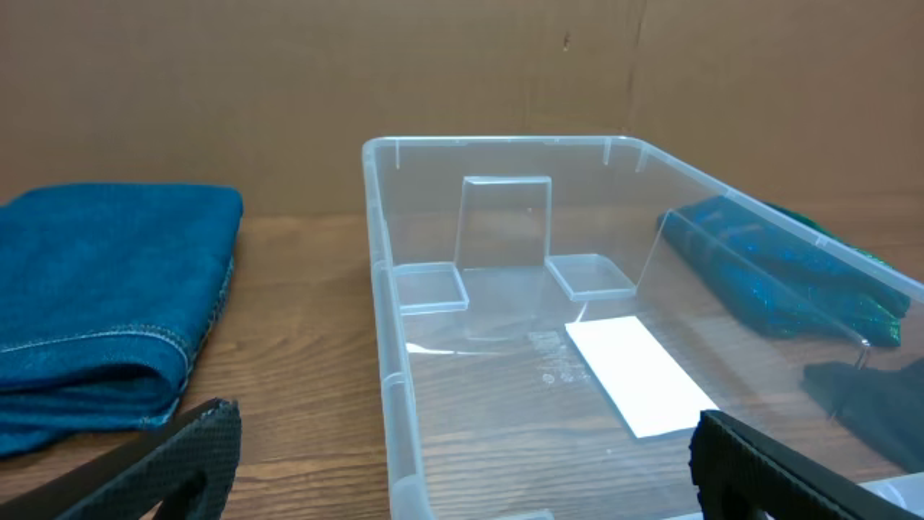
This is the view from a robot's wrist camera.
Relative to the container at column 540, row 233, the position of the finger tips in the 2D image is lower.
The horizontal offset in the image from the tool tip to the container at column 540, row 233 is 7.8 centimetres to the right.
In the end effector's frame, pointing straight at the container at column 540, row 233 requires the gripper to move down.
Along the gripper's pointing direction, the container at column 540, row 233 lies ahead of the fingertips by 37.9 centimetres.
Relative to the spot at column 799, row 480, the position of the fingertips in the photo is higher.
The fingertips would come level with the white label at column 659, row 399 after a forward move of 19.1 centimetres.
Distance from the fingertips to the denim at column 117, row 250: 40.8 centimetres.
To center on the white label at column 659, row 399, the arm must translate right.
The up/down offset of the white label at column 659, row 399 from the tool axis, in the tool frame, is 16.8 centimetres down.
